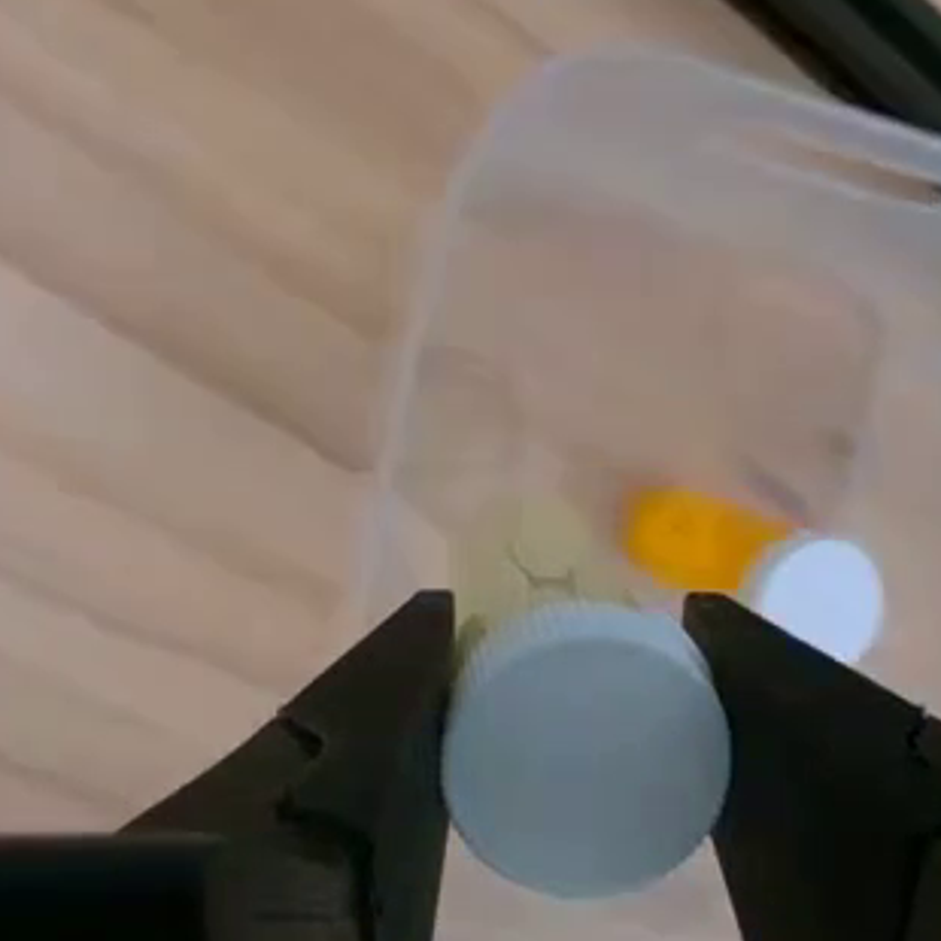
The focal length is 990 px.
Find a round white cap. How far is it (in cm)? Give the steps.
Pixel: (587, 748)
Endpoints: (585, 602), (585, 896)
Apparent size = 896 - 602 = 294 px
Actual size: about 2.7 cm
Depth = focal length * actual size / apparent size = 990 * 2.7 / 294 = 9.1 cm
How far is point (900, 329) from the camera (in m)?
0.24
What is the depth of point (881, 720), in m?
0.07
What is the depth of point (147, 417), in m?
0.20
